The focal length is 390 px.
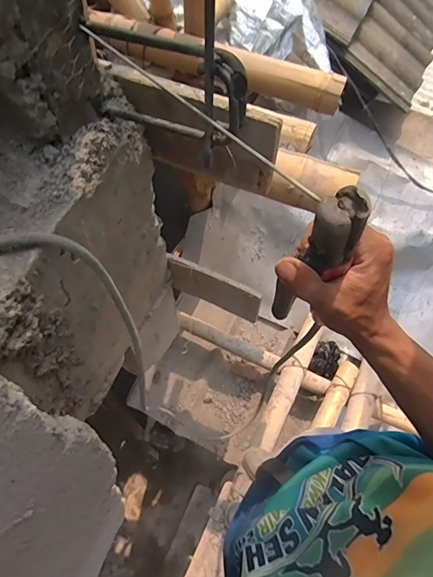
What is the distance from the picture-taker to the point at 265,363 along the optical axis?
1615 millimetres

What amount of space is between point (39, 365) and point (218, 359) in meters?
1.41

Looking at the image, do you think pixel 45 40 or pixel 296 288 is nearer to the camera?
pixel 296 288

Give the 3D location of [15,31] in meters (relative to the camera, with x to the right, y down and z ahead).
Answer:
(-0.154, -0.197, 0.296)

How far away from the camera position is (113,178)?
442 millimetres

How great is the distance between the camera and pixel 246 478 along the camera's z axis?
1308 mm

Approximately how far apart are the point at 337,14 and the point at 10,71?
143.6 cm

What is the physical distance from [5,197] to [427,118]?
1.84 metres

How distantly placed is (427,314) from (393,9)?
4.077ft

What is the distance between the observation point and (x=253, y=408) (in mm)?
1727

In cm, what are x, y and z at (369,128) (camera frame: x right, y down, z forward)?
(58.9, -61.3, 148.5)

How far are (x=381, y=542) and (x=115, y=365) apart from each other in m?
0.52

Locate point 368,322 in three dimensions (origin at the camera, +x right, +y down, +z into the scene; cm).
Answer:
(12.6, 2.8, 32.2)

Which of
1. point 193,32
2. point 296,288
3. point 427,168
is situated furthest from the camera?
point 427,168

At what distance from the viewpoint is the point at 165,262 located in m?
0.74

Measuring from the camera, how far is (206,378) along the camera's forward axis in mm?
1781

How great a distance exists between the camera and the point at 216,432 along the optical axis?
1.73 metres

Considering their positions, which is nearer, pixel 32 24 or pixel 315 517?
pixel 32 24

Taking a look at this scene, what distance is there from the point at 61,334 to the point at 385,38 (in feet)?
5.41

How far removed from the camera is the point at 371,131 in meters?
1.49

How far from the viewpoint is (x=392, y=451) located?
0.40 m

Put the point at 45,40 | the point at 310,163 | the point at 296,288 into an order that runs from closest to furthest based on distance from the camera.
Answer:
the point at 296,288 → the point at 45,40 → the point at 310,163

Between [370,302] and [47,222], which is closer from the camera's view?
[370,302]
